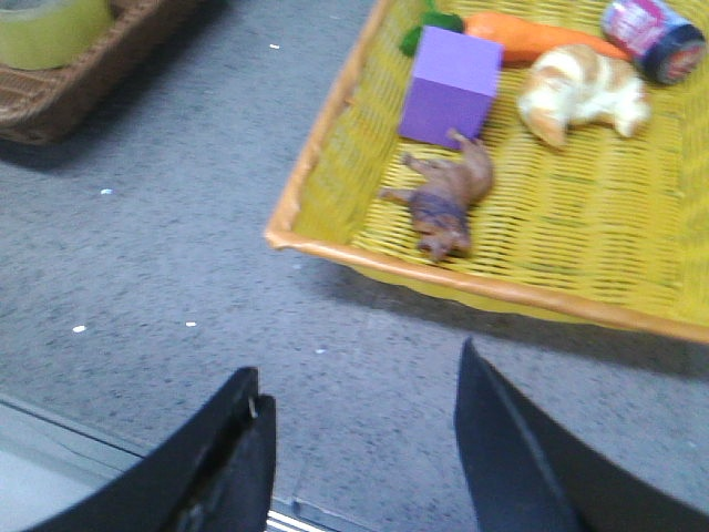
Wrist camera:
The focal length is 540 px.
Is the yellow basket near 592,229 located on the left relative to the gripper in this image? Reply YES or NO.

NO

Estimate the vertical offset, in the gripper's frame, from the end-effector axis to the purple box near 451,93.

up: 1.6 inches

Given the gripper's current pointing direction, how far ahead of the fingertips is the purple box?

about 12.0 inches

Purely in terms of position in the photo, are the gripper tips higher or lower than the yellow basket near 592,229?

lower

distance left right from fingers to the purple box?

right: 2.6 inches

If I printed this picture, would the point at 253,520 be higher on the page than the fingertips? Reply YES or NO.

NO

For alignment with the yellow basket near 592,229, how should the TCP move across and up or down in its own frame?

right: 6.4 inches, down: 1.9 inches

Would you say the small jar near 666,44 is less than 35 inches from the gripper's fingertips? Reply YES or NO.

YES

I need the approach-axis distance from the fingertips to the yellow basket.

about 10.5 inches

